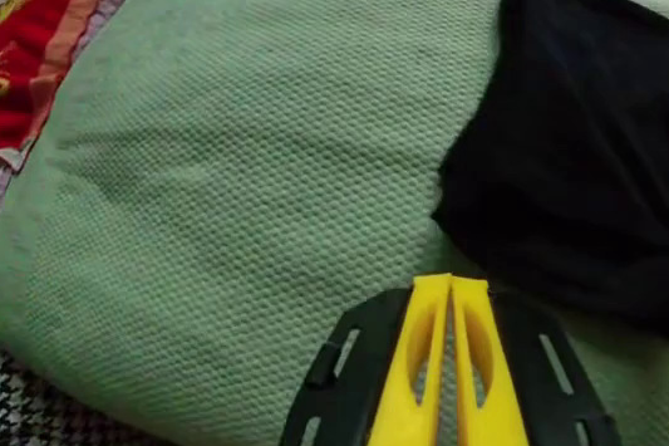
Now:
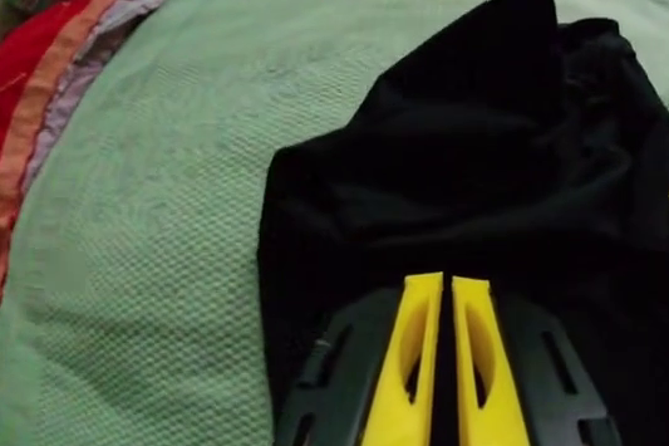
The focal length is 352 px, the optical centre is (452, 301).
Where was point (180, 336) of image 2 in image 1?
[175, 137]
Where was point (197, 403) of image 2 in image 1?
[174, 187]
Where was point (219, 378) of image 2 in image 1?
[195, 167]
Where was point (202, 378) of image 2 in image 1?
[183, 167]
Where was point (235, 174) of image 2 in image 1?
[246, 27]
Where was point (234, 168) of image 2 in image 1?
[246, 24]
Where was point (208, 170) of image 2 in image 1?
[227, 26]
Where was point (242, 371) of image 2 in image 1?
[214, 159]
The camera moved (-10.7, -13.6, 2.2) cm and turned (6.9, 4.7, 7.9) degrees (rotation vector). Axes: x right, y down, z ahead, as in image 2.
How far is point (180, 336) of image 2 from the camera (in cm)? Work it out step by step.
In image 1: (175, 137)
Lens distortion: too large to triangulate
Depth by eye: about 26.9 cm
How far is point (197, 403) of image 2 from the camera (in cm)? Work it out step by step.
In image 1: (174, 187)
Lens distortion: too large to triangulate
Depth by eye: about 26.2 cm
